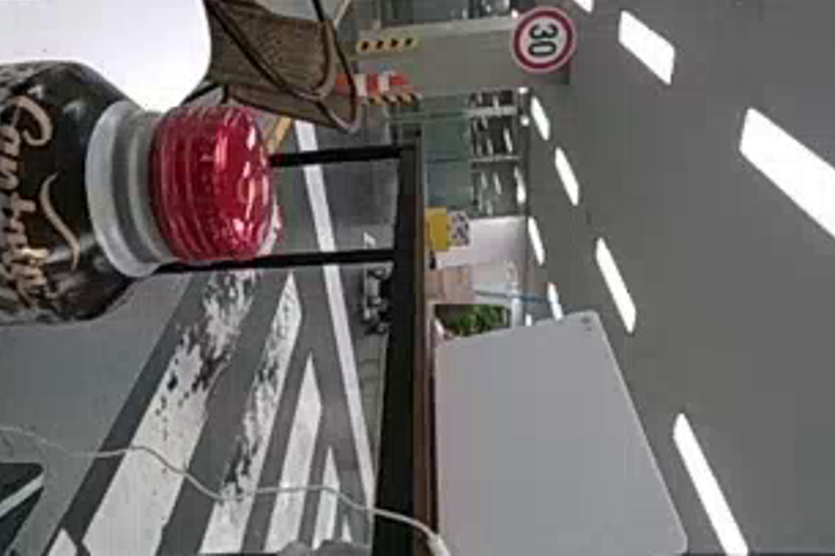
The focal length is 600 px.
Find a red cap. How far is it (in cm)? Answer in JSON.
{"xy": [212, 190], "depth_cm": 13.3}
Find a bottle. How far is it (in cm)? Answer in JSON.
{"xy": [31, 190], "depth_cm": 12.3}
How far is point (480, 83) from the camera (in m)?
7.148
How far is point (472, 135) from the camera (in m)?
10.572
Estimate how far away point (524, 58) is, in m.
4.337
